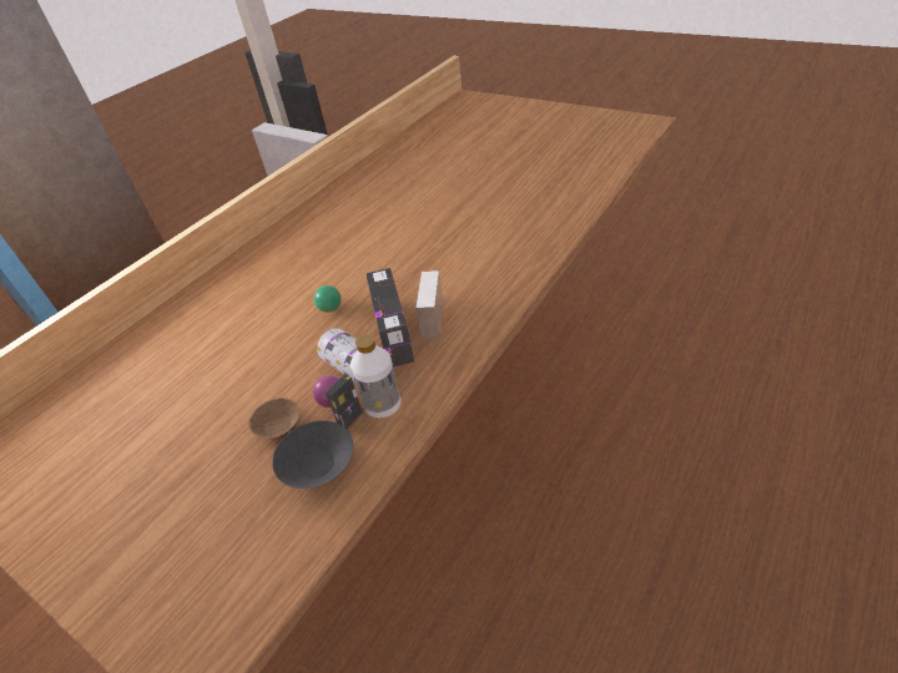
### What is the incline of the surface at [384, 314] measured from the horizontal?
about 0 deg

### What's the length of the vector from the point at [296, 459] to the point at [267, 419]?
about 116 mm

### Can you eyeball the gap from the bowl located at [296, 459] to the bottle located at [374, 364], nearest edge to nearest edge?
about 57 mm

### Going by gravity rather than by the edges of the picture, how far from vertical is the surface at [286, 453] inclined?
about 49 deg

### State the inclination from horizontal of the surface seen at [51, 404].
about 0 deg

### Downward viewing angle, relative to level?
about 43 deg

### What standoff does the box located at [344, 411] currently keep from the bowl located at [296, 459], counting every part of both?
about 10 mm

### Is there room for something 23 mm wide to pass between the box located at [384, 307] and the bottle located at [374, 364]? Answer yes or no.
yes

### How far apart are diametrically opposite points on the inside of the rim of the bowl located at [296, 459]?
about 127 mm

